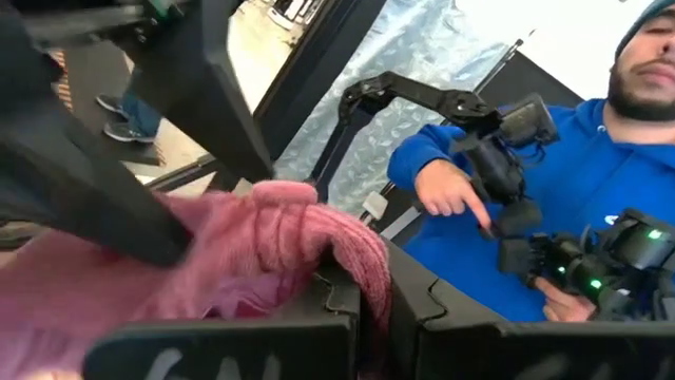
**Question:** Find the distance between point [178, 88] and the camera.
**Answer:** 14.9 cm.

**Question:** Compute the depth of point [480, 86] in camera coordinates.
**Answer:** 206.1 cm.

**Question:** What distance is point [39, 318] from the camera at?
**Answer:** 10.6 cm.

